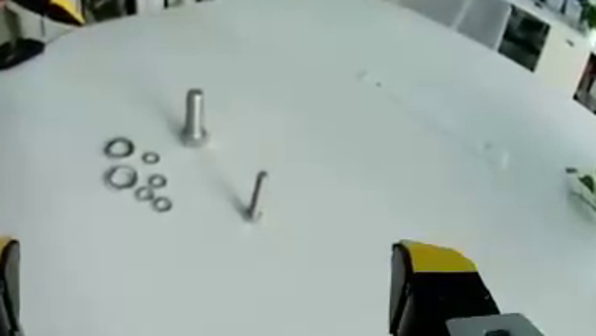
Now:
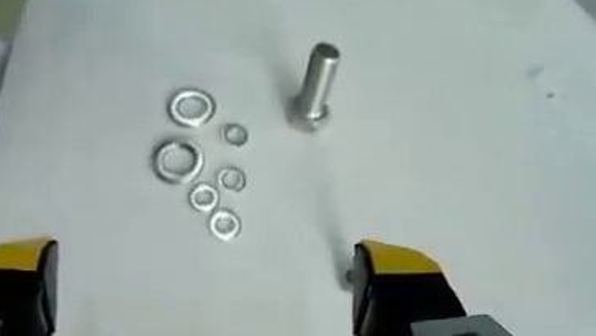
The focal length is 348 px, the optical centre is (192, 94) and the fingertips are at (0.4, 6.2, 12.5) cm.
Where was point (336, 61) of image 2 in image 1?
[202, 97]
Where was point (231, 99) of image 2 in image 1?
[142, 138]
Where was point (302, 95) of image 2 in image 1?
[187, 126]
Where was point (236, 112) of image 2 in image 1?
[148, 145]
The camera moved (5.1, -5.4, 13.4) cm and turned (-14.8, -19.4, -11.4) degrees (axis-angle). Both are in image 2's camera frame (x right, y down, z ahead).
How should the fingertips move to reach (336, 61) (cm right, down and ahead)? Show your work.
In image 1: (202, 97)
Lens distortion: small
Without the rotation = (202, 97) rotated by (14.8, 19.4, 11.4) degrees = (337, 17)
Parallax in y = 17 - 61 = -44 px
Pixels from centre = 17 - 94 = -77 px
Depth = (focal length · move down - pixels from centre · move ahead) / parallax = (348 · (-5.4) - (-77) · 13.4) / (-44) = (-1879.2 - (-1031.8)) / (-44) = -847.4 / (-44) = 19.3 cm
Right of the camera ≈ 8.5 cm
Down from the camera ≈ -2.0 cm
Offset = (right, down, depth) - fingertips = (8.5, -2.0, 19.3) - (0.4, 6.2, 12.5) = (8.1, -8.2, 6.8) cm
Between the fingers? no
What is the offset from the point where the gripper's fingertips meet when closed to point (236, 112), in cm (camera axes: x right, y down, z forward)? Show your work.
In image 1: (148, 145)
Lens distortion: small
Without the rotation = (148, 145) rotated by (14.8, 19.4, 11.4) degrees = (267, 57)
Parallax in y = 57 - 112 = -55 px
Pixels from centre = 57 - 94 = -37 px
Depth = (focal length · move down - pixels from centre · move ahead) / parallax = (348 · (-5.4) - (-37) · 13.4) / (-55) = (-1879.2 - (-495.8)) / (-55) = -1383.4 / (-55) = 25.2 cm
Right of the camera = (x - centre x) · depth / focal length = (236 - 192) · 25.2 / 348 = 3.2 cm
Down from the camera = (y - centre y) · depth / focal length = (112 - 94) · 25.2 / 348 = 1.3 cm
Offset = (right, down, depth) - fingertips = (3.2, 1.3, 25.2) - (0.4, 6.2, 12.5) = (2.8, -4.9, 12.7) cm
Between the fingers? no
